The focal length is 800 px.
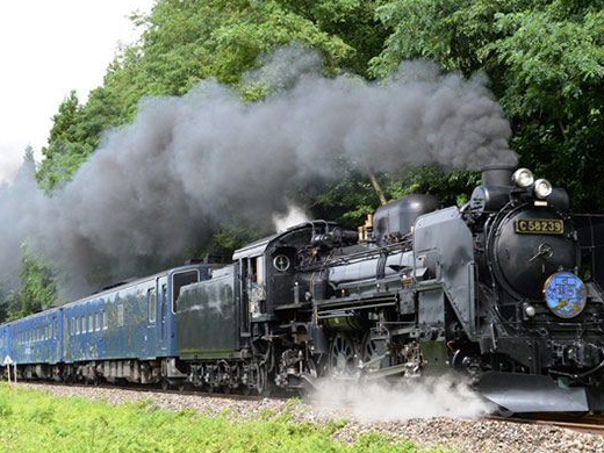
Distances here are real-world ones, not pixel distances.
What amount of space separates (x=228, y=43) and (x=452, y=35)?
8202mm

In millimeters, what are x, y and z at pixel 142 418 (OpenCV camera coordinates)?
(-2515, 3029, 12653)

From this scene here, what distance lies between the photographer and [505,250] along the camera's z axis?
10162 millimetres

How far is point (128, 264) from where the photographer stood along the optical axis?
102 feet

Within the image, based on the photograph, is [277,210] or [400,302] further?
[277,210]

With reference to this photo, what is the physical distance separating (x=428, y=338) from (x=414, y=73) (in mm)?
6497

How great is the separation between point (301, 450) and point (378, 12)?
11.9 meters

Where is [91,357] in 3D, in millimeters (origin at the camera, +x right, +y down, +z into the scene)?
(-6573, 4077, 25093)

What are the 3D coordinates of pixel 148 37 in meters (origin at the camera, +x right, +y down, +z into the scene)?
(-7.01, -8.60, 36.56)

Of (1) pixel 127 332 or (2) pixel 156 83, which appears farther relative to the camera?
(2) pixel 156 83

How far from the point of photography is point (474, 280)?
9.85 m

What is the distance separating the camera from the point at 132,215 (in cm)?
2557

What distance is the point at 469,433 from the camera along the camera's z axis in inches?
347

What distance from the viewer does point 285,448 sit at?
8.46 metres

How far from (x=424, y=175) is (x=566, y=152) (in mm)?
2808

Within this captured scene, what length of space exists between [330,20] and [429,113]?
9.02 m

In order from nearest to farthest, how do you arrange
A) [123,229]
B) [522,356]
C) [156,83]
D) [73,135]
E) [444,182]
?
1. [522,356]
2. [444,182]
3. [123,229]
4. [156,83]
5. [73,135]

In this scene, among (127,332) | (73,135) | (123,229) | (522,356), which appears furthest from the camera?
(73,135)

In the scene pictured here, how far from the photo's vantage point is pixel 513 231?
10174 millimetres

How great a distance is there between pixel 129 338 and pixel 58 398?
334cm

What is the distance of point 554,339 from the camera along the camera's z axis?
10.0 m

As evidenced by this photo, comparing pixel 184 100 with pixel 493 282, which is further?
pixel 184 100

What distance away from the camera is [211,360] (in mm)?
17186
